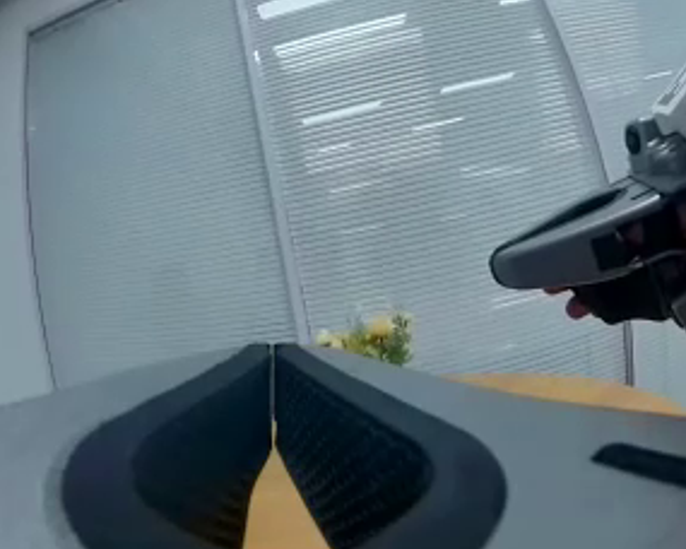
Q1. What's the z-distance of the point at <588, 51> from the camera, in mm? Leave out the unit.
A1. 1057

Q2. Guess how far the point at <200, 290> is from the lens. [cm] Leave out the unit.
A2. 121.3

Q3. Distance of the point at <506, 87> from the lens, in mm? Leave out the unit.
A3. 1090

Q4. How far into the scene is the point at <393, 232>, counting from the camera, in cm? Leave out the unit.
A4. 116.8

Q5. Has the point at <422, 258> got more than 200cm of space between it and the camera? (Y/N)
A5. N.

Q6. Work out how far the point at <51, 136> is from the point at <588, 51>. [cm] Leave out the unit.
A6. 213.4

